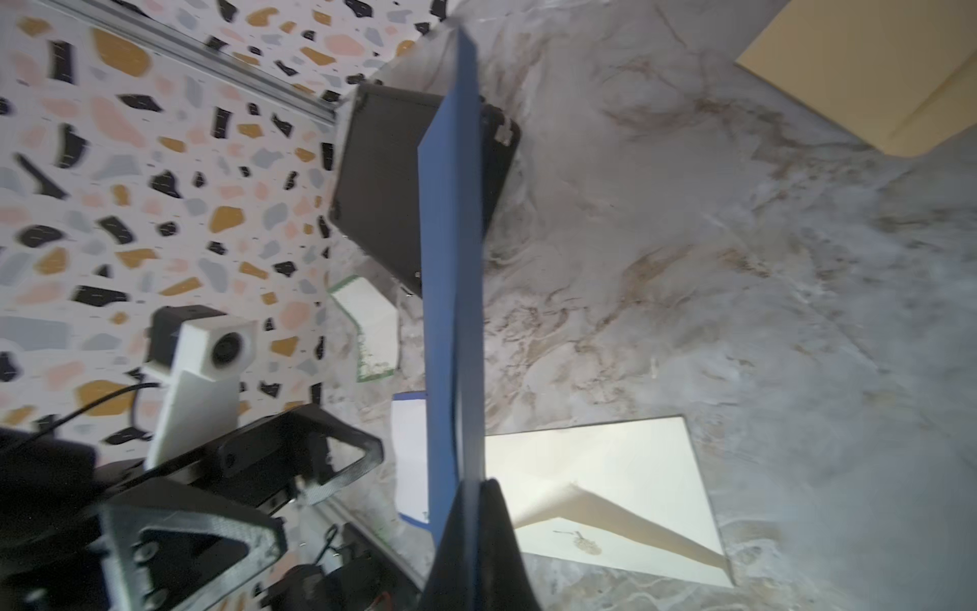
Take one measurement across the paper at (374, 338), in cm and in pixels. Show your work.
Actual size ≈ 15.2 cm
Edge pixels: (354, 275), (387, 375)
Size in pixels = √((387 − 354)² + (375 − 275)²) = 105 px
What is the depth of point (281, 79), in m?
0.658
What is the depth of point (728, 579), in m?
0.241
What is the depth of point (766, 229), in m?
0.236
